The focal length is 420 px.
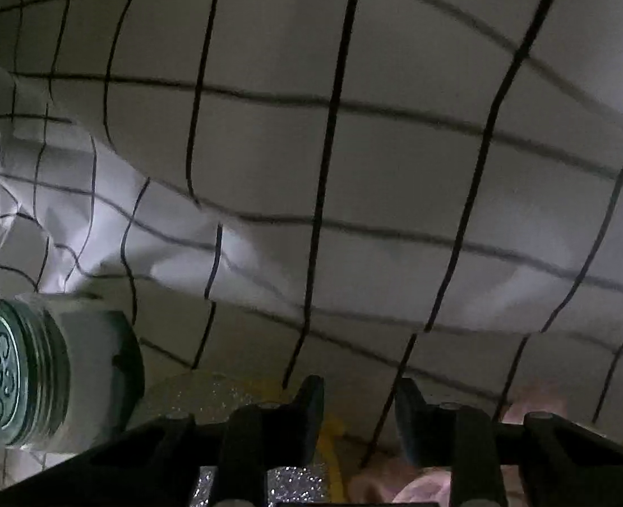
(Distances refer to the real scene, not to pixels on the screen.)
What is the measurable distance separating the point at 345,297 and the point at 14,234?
0.226m

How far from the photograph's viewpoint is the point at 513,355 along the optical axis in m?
0.155

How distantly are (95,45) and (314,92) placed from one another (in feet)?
0.308

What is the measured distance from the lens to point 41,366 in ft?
0.454

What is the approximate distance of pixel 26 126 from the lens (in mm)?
200

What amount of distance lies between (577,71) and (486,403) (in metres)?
0.137

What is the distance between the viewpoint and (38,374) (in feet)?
0.446

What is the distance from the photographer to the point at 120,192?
0.586 ft

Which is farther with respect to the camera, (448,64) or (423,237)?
(423,237)

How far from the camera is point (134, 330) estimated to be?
0.669 ft

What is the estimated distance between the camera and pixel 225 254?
159 mm

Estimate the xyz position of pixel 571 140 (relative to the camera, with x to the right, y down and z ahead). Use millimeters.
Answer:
(71, -33, 98)

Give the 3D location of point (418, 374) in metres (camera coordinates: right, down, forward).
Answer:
(0.045, 0.051, 0.168)

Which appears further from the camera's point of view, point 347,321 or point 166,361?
point 166,361

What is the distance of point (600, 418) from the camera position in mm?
143

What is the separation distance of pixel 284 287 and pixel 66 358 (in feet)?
0.325

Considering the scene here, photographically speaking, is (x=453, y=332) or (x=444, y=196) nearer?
(x=444, y=196)

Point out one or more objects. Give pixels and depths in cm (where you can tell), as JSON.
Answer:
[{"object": "sponge", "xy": [217, 398]}, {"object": "cloth", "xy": [352, 135], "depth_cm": 11.8}]
